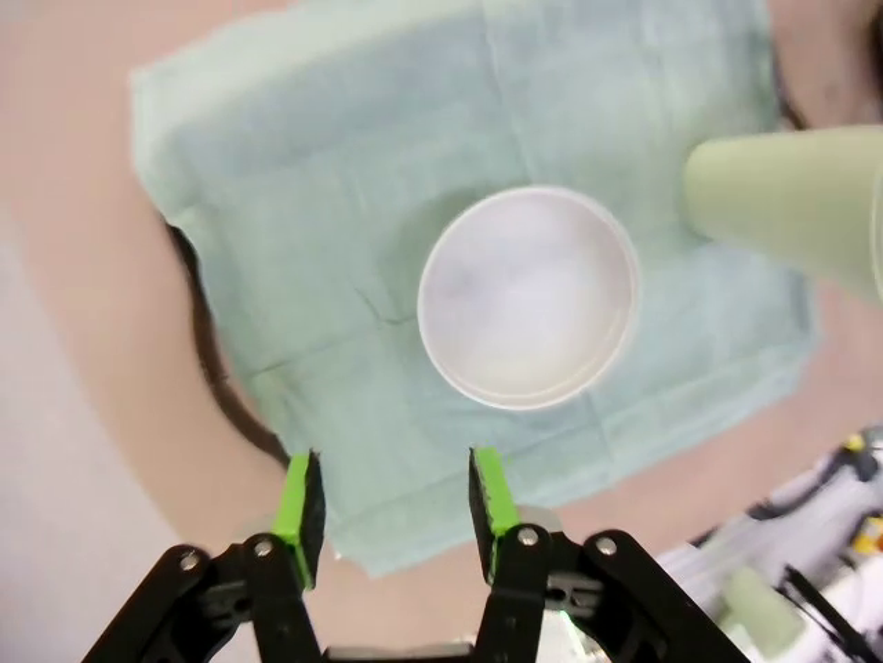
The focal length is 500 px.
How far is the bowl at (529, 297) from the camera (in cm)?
27.6
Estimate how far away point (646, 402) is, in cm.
32.2
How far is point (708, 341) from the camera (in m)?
0.32
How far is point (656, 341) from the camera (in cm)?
31.6
